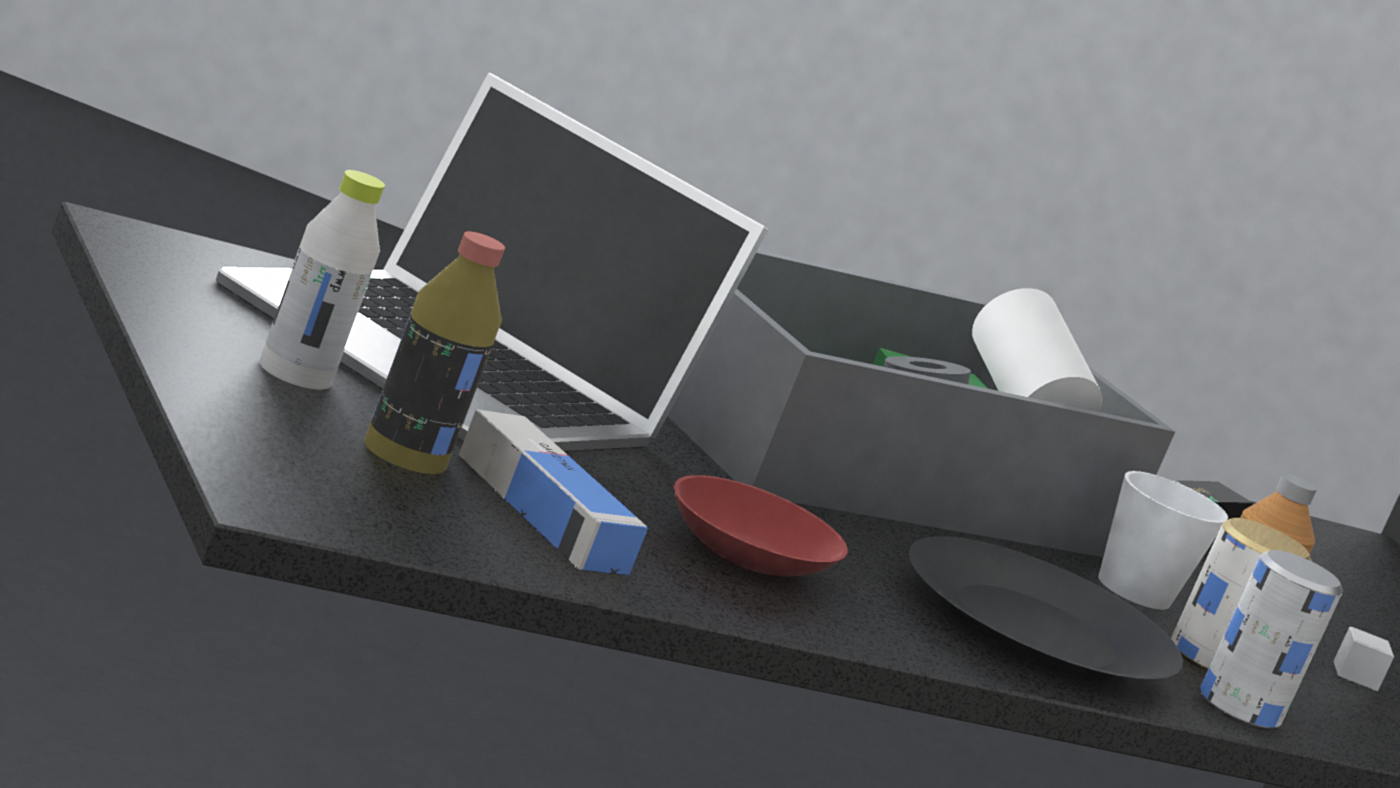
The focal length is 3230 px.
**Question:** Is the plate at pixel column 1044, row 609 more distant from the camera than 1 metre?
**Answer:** Yes

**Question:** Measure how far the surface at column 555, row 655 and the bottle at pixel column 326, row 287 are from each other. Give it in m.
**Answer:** 1.73 metres

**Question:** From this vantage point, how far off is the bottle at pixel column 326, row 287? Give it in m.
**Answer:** 2.31 metres

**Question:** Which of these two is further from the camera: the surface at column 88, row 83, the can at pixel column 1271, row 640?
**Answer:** The surface at column 88, row 83

